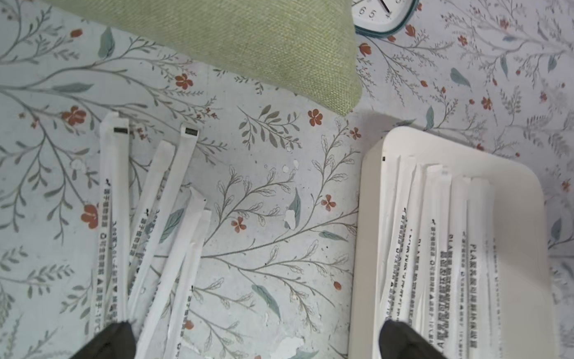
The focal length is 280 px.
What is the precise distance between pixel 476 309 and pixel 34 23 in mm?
446

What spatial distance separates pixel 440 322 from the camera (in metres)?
0.260

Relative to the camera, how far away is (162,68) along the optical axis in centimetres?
22.8

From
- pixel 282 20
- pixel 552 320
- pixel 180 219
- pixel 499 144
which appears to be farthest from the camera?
pixel 499 144

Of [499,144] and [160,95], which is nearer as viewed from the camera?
[160,95]

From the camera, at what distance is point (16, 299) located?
0.164 meters

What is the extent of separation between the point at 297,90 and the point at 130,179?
14.2cm

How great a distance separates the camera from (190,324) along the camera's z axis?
19.7cm

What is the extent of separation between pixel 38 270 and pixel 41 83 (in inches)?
4.99

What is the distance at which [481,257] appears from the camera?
0.294m

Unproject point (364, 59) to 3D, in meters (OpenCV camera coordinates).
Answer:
(0.081, -0.121, 0.308)

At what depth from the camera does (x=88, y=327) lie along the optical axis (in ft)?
0.571

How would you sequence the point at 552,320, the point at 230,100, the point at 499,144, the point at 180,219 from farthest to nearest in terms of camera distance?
the point at 499,144, the point at 552,320, the point at 230,100, the point at 180,219

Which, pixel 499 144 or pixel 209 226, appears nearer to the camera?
pixel 209 226

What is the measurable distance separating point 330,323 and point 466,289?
0.144 metres

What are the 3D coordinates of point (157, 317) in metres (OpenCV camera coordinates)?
(-0.091, 0.091, 0.186)

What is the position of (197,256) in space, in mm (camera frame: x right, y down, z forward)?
(-69, 54, 205)

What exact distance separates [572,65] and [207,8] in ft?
1.782

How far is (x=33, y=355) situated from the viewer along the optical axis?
162 millimetres

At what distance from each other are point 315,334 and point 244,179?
13.2 centimetres

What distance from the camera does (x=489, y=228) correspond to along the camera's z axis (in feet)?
1.002

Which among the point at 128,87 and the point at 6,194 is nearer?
the point at 6,194

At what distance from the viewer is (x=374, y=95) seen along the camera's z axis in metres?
0.303
